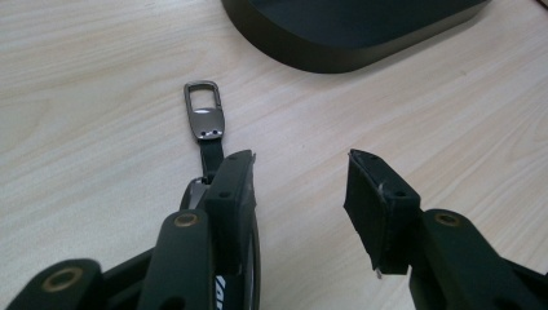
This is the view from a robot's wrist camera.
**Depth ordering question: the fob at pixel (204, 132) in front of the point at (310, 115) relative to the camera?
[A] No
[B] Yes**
B

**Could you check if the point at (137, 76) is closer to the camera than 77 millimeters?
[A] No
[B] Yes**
A

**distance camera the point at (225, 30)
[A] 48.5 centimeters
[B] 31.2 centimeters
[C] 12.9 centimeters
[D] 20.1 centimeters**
D

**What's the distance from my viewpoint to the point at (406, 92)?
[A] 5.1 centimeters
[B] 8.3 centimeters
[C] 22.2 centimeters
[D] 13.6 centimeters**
C

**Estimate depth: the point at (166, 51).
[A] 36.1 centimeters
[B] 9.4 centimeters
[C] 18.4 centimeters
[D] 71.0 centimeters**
C

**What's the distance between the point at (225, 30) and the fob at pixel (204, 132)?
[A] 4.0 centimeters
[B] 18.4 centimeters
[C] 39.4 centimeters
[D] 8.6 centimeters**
D

